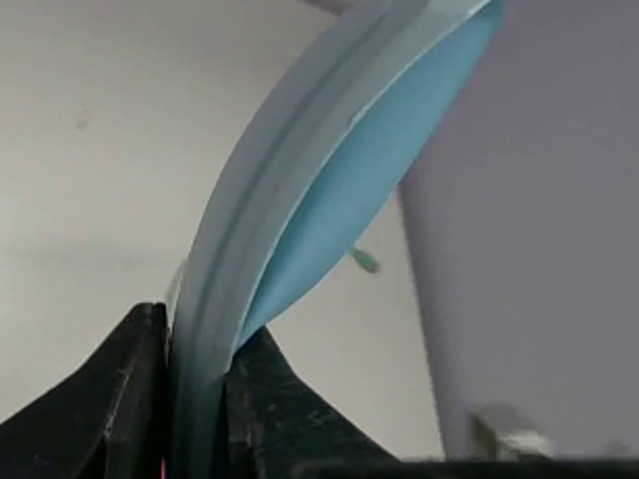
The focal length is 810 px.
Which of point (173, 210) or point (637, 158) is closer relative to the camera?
point (173, 210)

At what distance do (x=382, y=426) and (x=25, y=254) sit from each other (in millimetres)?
429

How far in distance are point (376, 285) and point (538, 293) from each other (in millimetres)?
167

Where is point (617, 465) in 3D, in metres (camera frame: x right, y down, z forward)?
(0.012, 0.010, 0.036)

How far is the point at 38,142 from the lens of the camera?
0.552m

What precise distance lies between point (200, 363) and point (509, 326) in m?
0.806

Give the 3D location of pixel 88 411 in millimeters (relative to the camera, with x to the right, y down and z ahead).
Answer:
(-27, 20, 92)

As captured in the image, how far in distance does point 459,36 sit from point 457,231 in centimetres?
81.1

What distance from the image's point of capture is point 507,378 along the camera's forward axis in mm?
887

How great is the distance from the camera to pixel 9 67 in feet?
1.789

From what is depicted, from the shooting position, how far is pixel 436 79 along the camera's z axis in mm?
127

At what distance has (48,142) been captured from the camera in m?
0.559

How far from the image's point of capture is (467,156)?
36.32 inches

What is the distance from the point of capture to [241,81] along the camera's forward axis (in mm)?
758

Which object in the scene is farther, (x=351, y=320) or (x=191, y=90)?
(x=351, y=320)

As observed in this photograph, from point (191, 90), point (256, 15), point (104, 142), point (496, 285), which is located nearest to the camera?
point (104, 142)

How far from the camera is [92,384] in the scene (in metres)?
0.101

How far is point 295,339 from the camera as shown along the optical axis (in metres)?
0.736

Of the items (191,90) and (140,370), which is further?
(191,90)

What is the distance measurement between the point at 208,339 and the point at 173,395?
1.1cm

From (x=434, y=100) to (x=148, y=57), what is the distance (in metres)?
0.574

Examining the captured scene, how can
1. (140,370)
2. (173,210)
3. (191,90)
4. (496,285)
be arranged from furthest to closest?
(496,285)
(191,90)
(173,210)
(140,370)

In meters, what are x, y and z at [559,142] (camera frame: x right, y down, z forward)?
(0.243, -0.101, 0.866)
